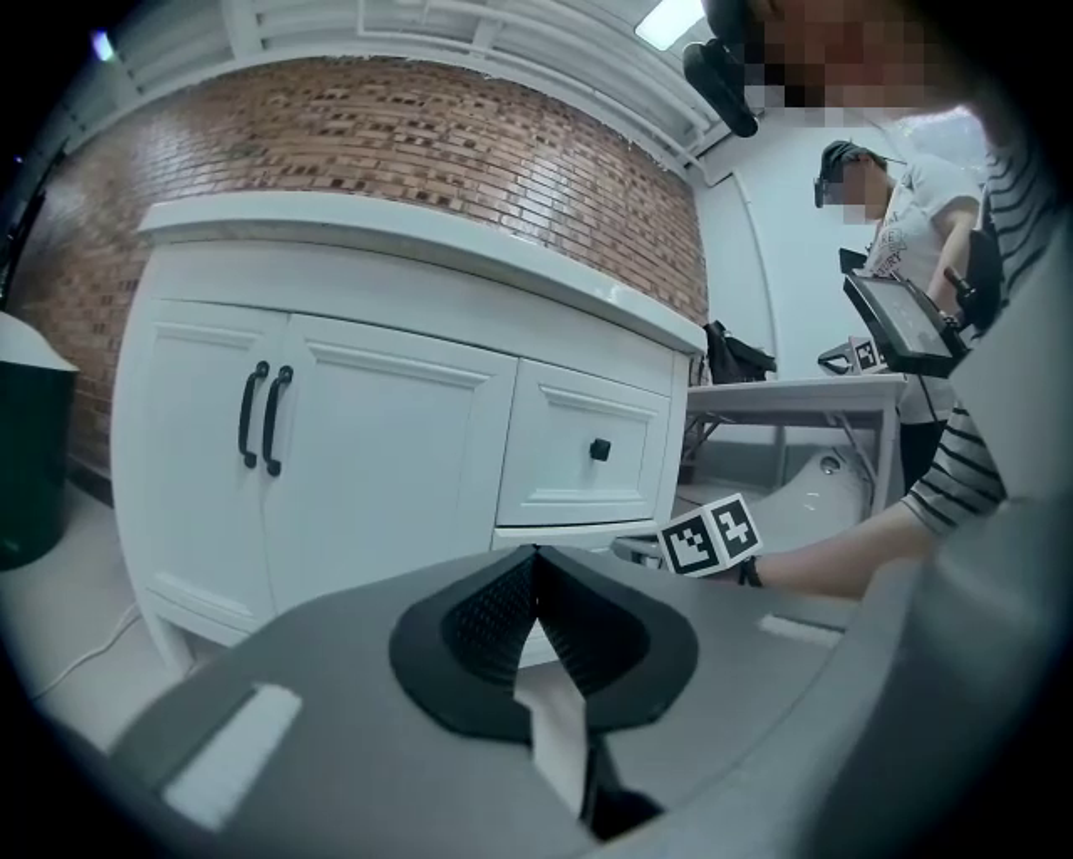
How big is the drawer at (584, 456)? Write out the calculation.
True span ≈ 21.7 cm
Endpoints: (574, 523), (596, 377)
Span in pixels = √((596 − 574)² + (523 − 377)²) = 148 px
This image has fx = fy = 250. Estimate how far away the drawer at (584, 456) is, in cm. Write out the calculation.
Depth = focal length × true span / span in pixels = 250 × 21.7 / 148 = 36.7 cm
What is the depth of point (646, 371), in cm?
40.4
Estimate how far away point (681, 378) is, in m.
0.438
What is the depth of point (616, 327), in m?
0.380
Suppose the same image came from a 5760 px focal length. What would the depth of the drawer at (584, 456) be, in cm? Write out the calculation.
Depth = focal length × true span / span in pixels = 5760 × 21.7 / 148 = 844.5 cm
